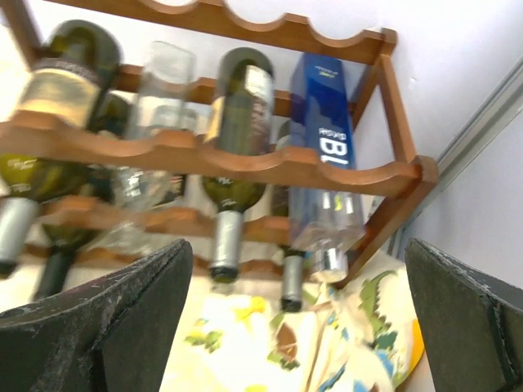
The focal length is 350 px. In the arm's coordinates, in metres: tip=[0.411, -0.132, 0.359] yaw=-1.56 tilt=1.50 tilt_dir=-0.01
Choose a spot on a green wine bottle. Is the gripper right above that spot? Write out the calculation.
Green wine bottle: at (73, 73)
Where the gripper would land: (230, 377)
Gap right in the image ~ -0.210 m
Gap up in the image ~ 0.250 m
Image right, in the arm's axes = (cos(yaw), sin(yaw)) = (cos(-1.56), sin(-1.56)) = (0.011, -1.000)
Image up, in the arm's axes = (-sin(yaw), cos(yaw)) = (1.000, 0.011)
Move = gap right * image right + gap up * image up = -0.210 * (0.011, -1.000) + 0.250 * (1.000, 0.011) = (0.248, 0.213) m
Goal = tip + move = (0.411, -0.132) + (0.248, 0.213) = (0.659, 0.081) m
Length of the move = sqrt(0.248**2 + 0.213**2) = 0.327 m
Lined up (within 0.02 m)? 0.327 >= 0.02, so no
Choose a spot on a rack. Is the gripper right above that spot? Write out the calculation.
Rack: at (175, 153)
Where the gripper would land: (230, 377)
Gap right in the image ~ -0.078 m
Gap up in the image ~ 0.118 m
Image right, in the arm's axes = (cos(yaw), sin(yaw)) = (cos(-1.56), sin(-1.56)) = (0.011, -1.000)
Image up, in the arm's axes = (-sin(yaw), cos(yaw)) = (1.000, 0.011)
Move = gap right * image right + gap up * image up = -0.078 * (0.011, -1.000) + 0.118 * (1.000, 0.011) = (0.117, 0.079) m
Goal = tip + move = (0.411, -0.132) + (0.117, 0.079) = (0.528, -0.053) m
Length of the move = sqrt(0.117**2 + 0.079**2) = 0.141 m
Lined up (within 0.02 m)? 0.141 >= 0.02, so no
